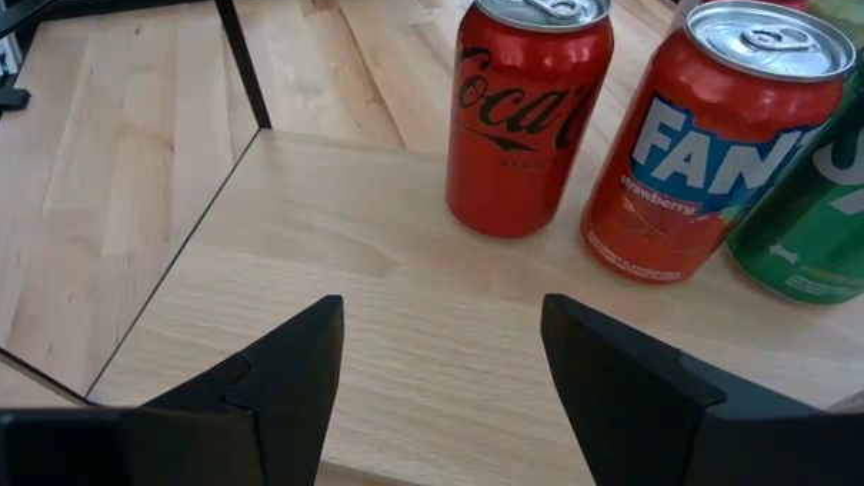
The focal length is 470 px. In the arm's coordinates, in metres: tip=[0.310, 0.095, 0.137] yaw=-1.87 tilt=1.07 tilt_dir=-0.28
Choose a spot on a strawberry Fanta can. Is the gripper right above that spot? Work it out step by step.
Strawberry Fanta can: at (714, 142)
Spot straight below the gripper: (436, 449)
Offset right in the picture ≈ 0.101 m
Offset up in the picture ≈ 0.078 m
Picture right, in the arm's axes = (cos(yaw), sin(yaw)) = (cos(-1.87), sin(-1.87)) = (-0.295, -0.956)
Picture up, in the arm's axes = (-sin(yaw), cos(yaw)) = (0.956, -0.295)
Move = offset right * picture right + offset up * picture up = 0.101 * (-0.295, -0.956) + 0.078 * (0.956, -0.295) = (0.045, -0.120) m
Target = tip + move = (0.310, 0.095) + (0.045, -0.120) = (0.355, -0.025) m
Distance to move = sqrt(0.045^2 + (-0.120)^2) = 0.128 m
Lined up (within 0.02 m)? 0.128 >= 0.02, so no
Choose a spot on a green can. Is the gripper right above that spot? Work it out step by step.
Green can: at (816, 216)
Spot straight below the gripper: (436, 449)
Offset right in the picture ≈ 0.166 m
Offset up in the picture ≈ 0.080 m
Picture right, in the arm's axes = (cos(yaw), sin(yaw)) = (cos(-1.87), sin(-1.87)) = (-0.295, -0.956)
Picture up, in the arm's axes = (-sin(yaw), cos(yaw)) = (0.956, -0.295)
Move = offset right * picture right + offset up * picture up = 0.166 * (-0.295, -0.956) + 0.080 * (0.956, -0.295) = (0.028, -0.182) m
Target = tip + move = (0.310, 0.095) + (0.028, -0.182) = (0.338, -0.087) m
Distance to move = sqrt(0.028^2 + (-0.182)^2) = 0.184 m
Lined up (within 0.02 m)? 0.184 >= 0.02, so no
